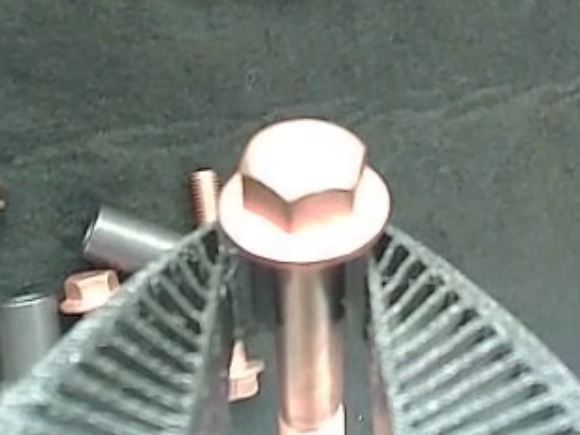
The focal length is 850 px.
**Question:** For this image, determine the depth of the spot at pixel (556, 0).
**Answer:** 31.0 cm.

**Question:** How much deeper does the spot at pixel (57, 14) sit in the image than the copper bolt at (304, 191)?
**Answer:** 14.9 cm.

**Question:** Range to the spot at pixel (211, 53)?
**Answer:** 27.5 cm.

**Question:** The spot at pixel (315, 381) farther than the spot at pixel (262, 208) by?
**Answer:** 2.2 cm.

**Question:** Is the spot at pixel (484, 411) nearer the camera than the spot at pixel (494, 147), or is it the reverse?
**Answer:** The spot at pixel (484, 411).

